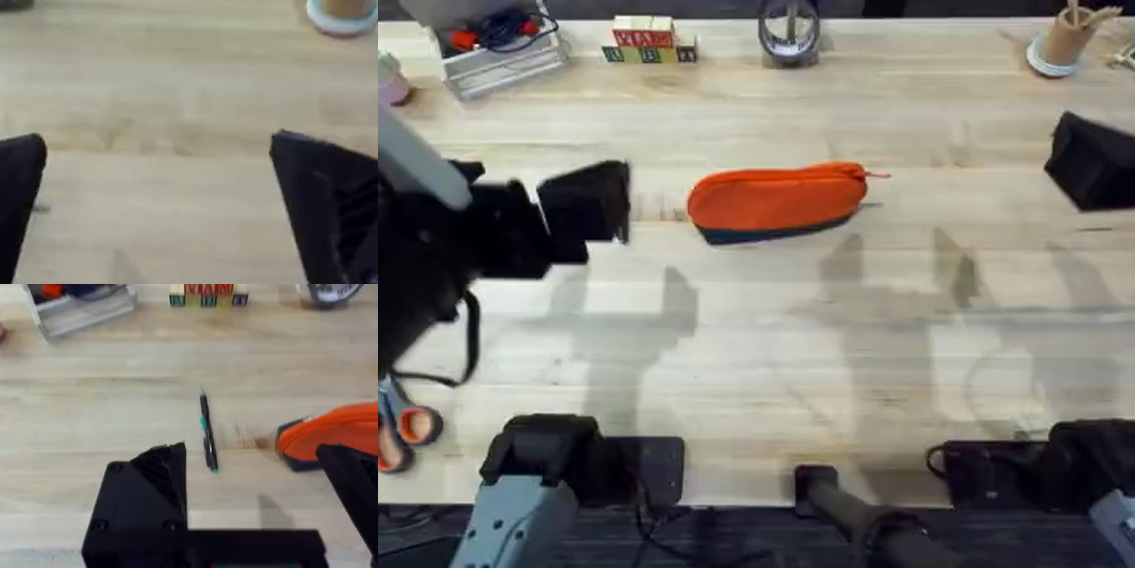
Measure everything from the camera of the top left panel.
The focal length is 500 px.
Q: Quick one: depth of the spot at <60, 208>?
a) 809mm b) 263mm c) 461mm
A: c
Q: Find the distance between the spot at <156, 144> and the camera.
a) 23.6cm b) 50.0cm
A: b
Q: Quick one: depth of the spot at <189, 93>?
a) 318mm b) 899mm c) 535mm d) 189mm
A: c
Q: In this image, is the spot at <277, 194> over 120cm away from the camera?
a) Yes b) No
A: b
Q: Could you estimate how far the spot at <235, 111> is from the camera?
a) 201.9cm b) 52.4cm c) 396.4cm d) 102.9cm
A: b
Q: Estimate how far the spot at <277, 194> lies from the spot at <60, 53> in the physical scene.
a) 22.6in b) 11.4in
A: b
